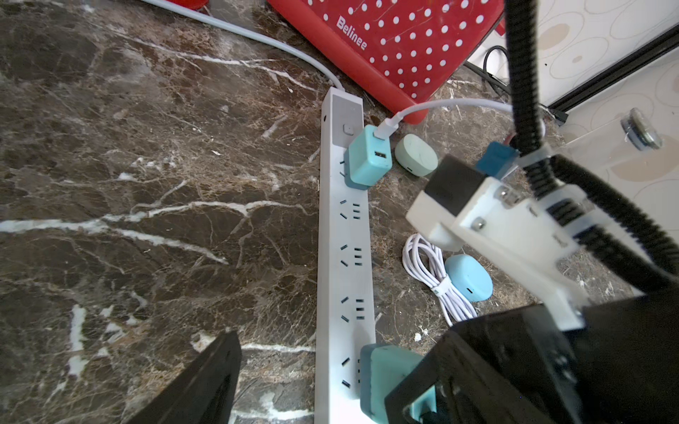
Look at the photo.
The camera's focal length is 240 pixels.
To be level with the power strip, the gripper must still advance three inches.
